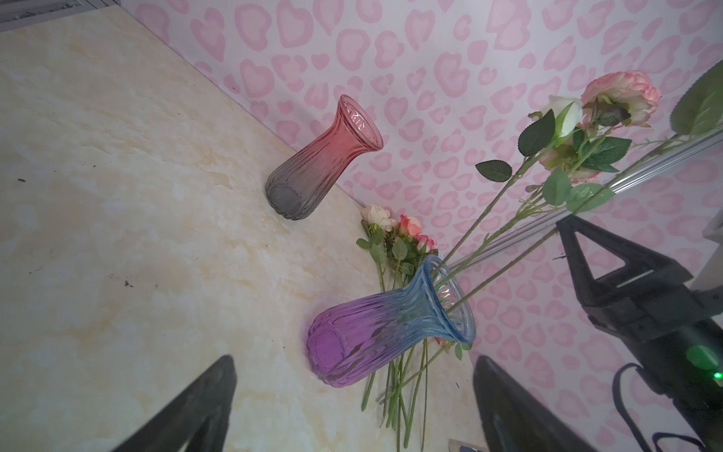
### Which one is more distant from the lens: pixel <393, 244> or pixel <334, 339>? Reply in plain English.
Farther: pixel <393, 244>

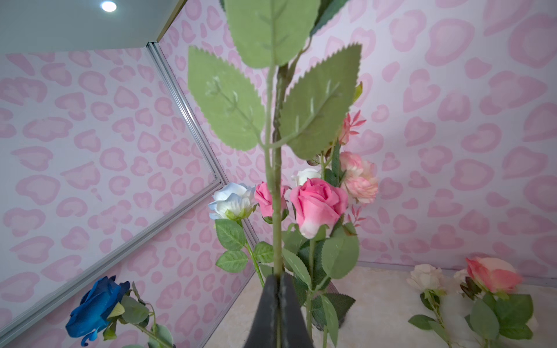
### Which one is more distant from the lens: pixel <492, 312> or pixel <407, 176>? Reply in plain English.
Farther: pixel <407, 176>

